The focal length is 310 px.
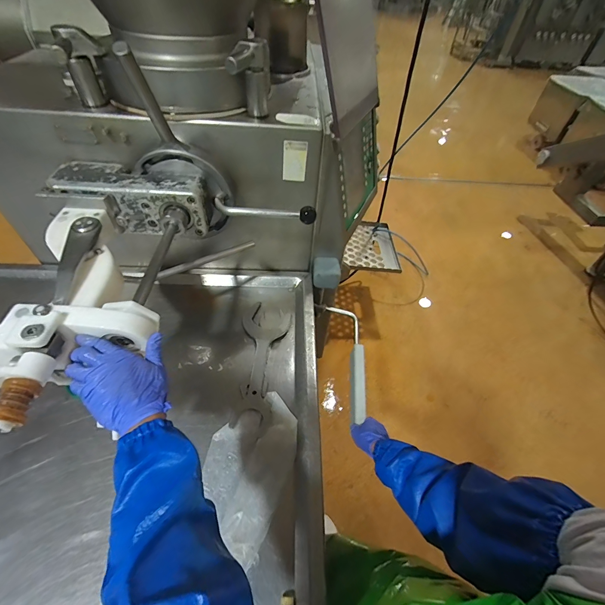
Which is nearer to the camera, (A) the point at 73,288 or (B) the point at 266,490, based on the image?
(A) the point at 73,288

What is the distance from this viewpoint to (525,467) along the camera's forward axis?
146.8 centimetres

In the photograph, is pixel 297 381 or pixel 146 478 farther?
pixel 297 381

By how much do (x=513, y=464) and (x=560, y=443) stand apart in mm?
359

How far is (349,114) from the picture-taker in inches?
29.51

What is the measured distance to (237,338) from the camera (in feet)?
2.763

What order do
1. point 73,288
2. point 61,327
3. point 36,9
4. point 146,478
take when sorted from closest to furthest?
point 146,478, point 61,327, point 73,288, point 36,9

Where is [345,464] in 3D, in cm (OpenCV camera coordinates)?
(19.6, 73.6, 140.0)

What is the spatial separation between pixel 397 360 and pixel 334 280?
40.52 inches

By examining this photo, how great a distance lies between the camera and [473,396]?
1.666 meters

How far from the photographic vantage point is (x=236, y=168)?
0.702m

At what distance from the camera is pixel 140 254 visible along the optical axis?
88.4 centimetres

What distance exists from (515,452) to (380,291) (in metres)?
1.193

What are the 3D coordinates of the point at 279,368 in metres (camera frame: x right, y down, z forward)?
(-0.056, 0.160, 0.745)

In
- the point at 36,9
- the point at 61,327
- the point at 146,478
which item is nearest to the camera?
the point at 146,478

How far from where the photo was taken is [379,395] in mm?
1628

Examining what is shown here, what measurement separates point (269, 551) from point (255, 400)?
26.1 cm

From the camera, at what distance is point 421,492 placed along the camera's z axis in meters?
0.481

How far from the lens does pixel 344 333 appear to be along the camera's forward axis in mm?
1923

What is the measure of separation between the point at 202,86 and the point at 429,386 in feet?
5.421

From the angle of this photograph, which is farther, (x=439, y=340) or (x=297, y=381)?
(x=439, y=340)

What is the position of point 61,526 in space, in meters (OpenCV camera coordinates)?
(-0.408, 0.379, 0.522)

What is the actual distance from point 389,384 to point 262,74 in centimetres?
149.4
